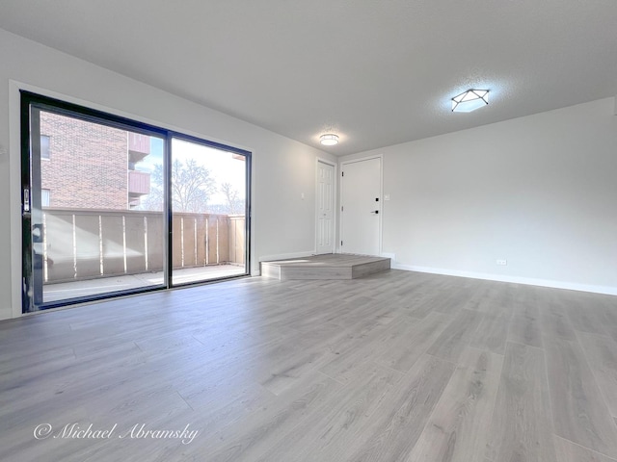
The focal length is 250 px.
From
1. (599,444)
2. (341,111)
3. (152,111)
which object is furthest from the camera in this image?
(341,111)

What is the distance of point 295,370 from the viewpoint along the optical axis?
1.57m

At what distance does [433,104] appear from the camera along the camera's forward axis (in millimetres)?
3604

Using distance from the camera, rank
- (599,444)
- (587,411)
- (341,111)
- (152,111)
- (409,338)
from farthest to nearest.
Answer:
1. (341,111)
2. (152,111)
3. (409,338)
4. (587,411)
5. (599,444)

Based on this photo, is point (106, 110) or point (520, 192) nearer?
point (106, 110)

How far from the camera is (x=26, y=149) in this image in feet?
8.08

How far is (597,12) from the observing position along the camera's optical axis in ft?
6.74

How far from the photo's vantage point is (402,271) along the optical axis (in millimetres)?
5113

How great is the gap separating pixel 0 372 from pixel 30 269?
4.65 ft

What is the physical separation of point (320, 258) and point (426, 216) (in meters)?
2.33

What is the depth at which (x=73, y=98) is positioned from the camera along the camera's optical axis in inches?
105

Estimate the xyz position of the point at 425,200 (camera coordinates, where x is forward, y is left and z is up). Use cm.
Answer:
(505, -237, 62)

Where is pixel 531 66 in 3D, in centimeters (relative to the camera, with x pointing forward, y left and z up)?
(274, -245, 181)

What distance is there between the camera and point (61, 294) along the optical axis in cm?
276

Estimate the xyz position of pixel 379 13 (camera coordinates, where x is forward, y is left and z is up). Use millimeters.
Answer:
(2090, -594, 1824)

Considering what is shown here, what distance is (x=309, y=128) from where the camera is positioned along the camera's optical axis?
15.1 ft

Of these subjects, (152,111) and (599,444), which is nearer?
(599,444)

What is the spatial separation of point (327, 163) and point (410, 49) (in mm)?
3689

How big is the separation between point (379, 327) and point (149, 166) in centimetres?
345

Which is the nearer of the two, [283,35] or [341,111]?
[283,35]

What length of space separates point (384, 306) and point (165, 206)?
3.13 metres

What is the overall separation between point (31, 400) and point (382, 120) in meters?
4.80

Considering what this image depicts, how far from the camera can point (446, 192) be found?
15.8ft
